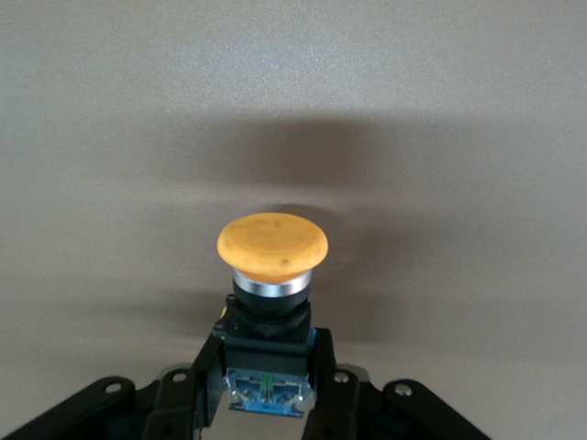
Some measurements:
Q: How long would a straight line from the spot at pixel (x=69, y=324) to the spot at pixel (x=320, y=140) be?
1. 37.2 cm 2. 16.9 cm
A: 2. 16.9 cm
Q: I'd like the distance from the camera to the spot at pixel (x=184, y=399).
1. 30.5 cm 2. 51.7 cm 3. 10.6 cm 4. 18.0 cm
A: 3. 10.6 cm
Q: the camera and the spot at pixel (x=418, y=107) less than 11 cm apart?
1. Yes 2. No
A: 2. No
